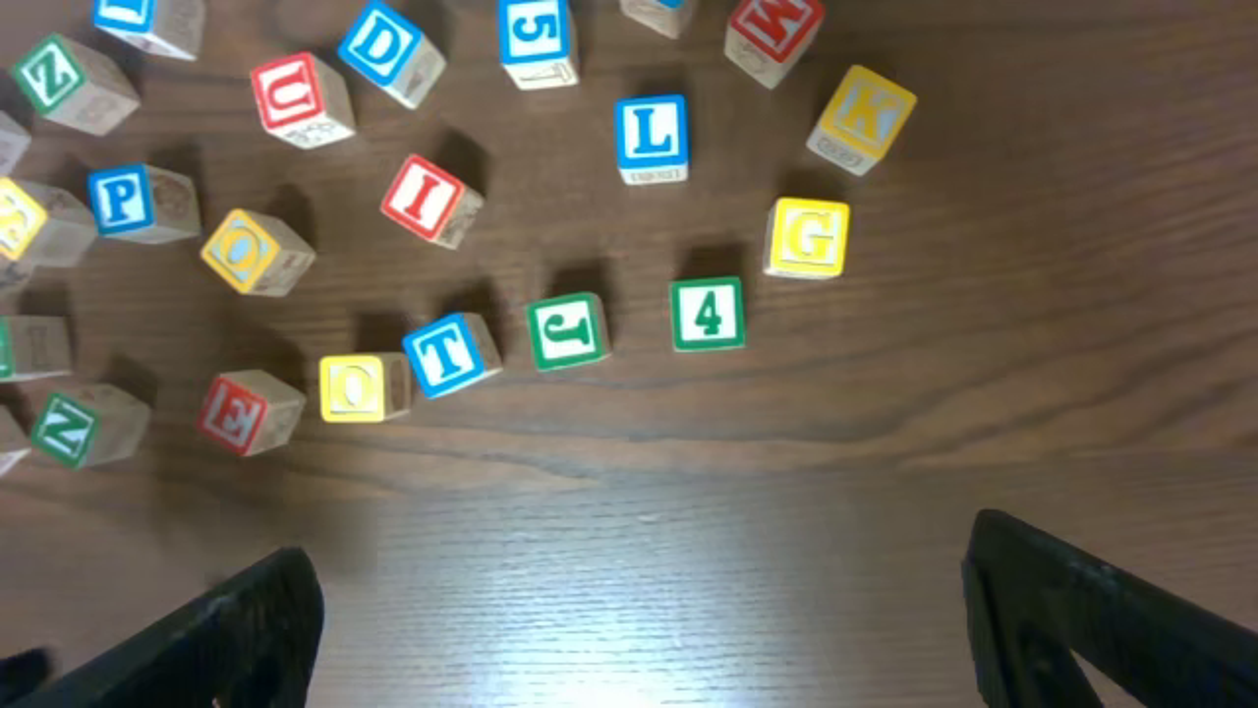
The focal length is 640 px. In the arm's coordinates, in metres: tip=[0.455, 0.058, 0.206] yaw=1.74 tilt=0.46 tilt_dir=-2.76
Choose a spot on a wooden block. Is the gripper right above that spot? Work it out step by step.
Wooden block: at (260, 256)
Where the gripper would land: (669, 432)
Gap right in the picture ≈ -0.187 m
Gap up in the picture ≈ 0.081 m
Picture right, in the arm's axes = (cos(yaw), sin(yaw)) = (cos(1.74), sin(1.74)) = (-0.168, 0.986)
Picture up, in the arm's axes = (-sin(yaw), cos(yaw)) = (-0.986, -0.168)
Move = gap right × picture right + gap up × picture up = -0.187 × (-0.168, 0.986) + 0.081 × (-0.986, -0.168) = (-0.048, -0.198) m
Target = tip + move = (0.455, 0.058) + (-0.048, -0.198) = (0.407, -0.140) m
Distance to move = √((-0.048)² + (-0.198)²) = 0.204 m
Lined up (within 0.02 m)? 0.204 ≥ 0.02, so no
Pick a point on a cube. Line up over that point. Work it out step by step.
Cube: at (299, 87)
Where the gripper would land: (669, 432)
Gap right in the picture ≈ -0.167 m
Gap up in the picture ≈ 0.156 m
Picture right, in the arm's axes = (cos(yaw), sin(yaw)) = (cos(1.74), sin(1.74)) = (-0.168, 0.986)
Picture up, in the arm's axes = (-sin(yaw), cos(yaw)) = (-0.986, -0.168)
Move = gap right × picture right + gap up × picture up = -0.167 × (-0.168, 0.986) + 0.156 × (-0.986, -0.168) = (-0.126, -0.191) m
Target = tip + move = (0.455, 0.058) + (-0.126, -0.191) = (0.329, -0.133) m
Distance to move = √((-0.126)² + (-0.191)²) = 0.229 m
Lined up before the move (within 0.02 m)? 0.229 ≥ 0.02, so no
